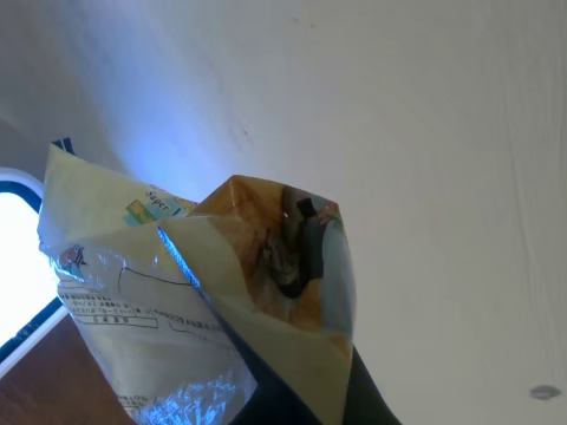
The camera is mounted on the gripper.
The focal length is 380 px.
Input: What's the camera's distance to point column 258, row 73, in cm? A rough figure will do.
Output: approx. 20 cm
Input: Quick check: how far is point column 346, row 124 from point column 258, row 73, in cm? A rough figure will do.
Output: approx. 5 cm
Input: What depth does the camera see point column 126, row 104 at, in cm? A rough figure will do.
Output: approx. 23 cm
Input: Estimate the distance from the camera to point column 525, row 299. In cm, please. A rough figure will do.
Output: approx. 23 cm
